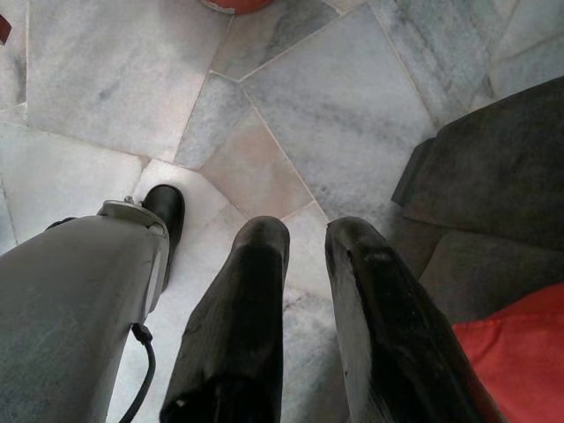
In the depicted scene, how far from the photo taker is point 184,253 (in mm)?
638

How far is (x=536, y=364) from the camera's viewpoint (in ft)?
0.830

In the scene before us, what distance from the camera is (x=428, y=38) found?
68.1cm

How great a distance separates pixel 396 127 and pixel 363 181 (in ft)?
0.406

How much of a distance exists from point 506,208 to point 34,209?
27.23 inches

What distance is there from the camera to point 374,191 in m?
0.692

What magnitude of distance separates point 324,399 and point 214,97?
626mm

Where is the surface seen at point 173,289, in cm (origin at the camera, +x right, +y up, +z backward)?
(-18.9, -14.0, -63.8)

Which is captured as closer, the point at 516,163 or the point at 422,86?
the point at 516,163

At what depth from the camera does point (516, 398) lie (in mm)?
253

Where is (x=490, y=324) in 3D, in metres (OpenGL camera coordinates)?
(0.182, -0.096, -0.301)

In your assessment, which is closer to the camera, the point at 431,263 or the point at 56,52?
the point at 431,263

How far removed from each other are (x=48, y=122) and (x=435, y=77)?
27.85 inches

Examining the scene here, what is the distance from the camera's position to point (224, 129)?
0.630m

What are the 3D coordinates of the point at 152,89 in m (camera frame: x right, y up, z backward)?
(-0.215, 0.208, -0.603)

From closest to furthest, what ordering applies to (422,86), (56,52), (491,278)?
(491,278) < (56,52) < (422,86)

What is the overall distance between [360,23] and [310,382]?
705 millimetres

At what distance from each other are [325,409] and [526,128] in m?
0.623

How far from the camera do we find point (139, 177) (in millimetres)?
613

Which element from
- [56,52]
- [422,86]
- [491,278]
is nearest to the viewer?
[491,278]

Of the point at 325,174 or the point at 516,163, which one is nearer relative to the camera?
the point at 516,163

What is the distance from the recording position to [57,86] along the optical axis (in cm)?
57.8

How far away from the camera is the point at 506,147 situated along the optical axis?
17.40 inches
